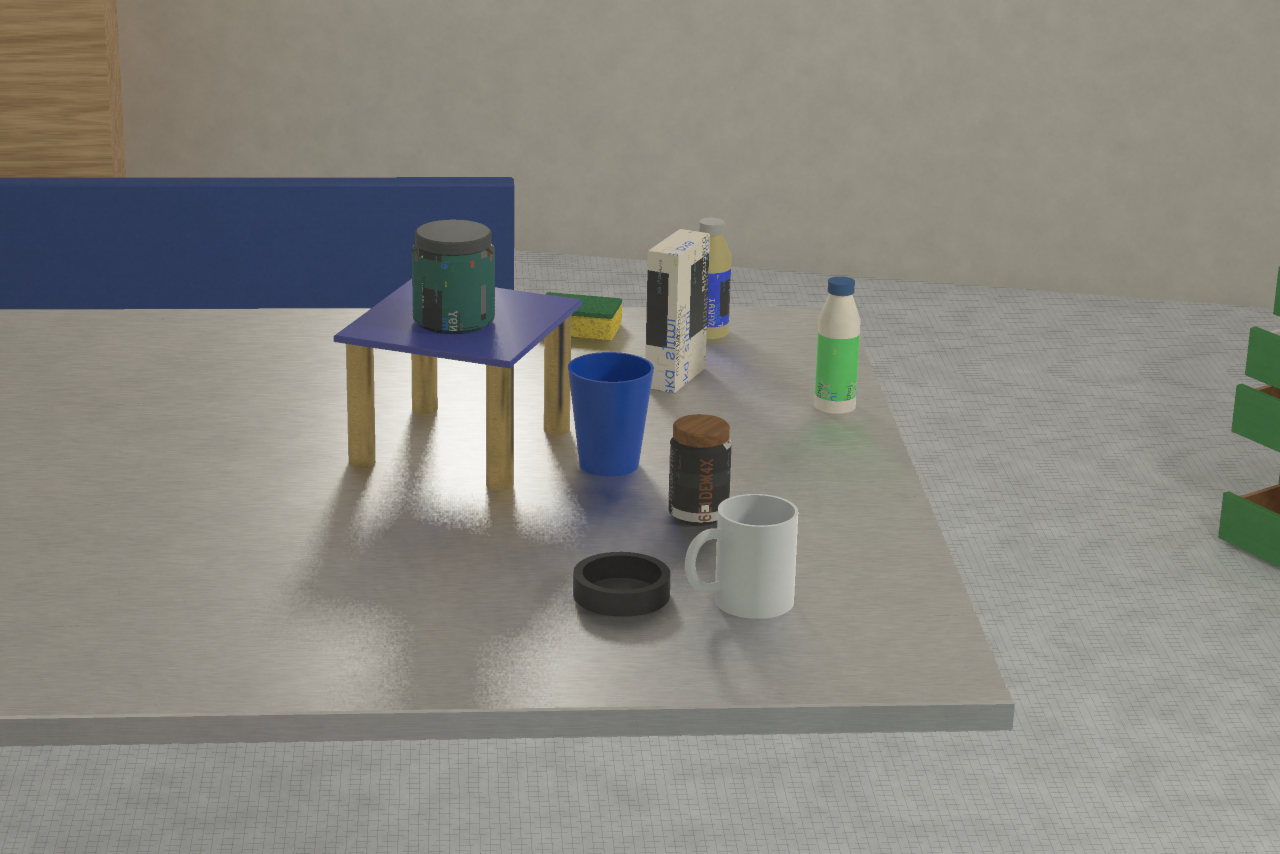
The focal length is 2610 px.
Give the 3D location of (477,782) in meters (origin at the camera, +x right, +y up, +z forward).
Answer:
(-0.211, -0.461, 3.389)

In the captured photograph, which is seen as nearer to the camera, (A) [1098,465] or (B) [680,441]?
(B) [680,441]

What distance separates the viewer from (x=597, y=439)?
2757 mm

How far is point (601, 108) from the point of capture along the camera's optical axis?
17.223 ft

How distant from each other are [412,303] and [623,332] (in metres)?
0.478

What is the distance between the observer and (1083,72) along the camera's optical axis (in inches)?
198.98

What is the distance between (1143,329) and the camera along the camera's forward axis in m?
5.033

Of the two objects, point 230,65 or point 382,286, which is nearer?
point 382,286

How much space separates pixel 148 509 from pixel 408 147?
2.759 meters

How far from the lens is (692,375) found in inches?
119.80

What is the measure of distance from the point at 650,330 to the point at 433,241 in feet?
1.217

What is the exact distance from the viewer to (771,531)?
243.8cm

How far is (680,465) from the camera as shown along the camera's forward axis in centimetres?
264.2

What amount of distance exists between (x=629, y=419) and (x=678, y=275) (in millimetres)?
263

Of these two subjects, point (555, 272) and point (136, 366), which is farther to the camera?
point (555, 272)

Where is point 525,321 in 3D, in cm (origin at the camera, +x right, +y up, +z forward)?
(-12.2, 11.2, 277.9)

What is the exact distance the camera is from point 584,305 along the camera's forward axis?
3.170 m

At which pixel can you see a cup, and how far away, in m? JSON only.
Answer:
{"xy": [610, 410], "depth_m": 2.737}
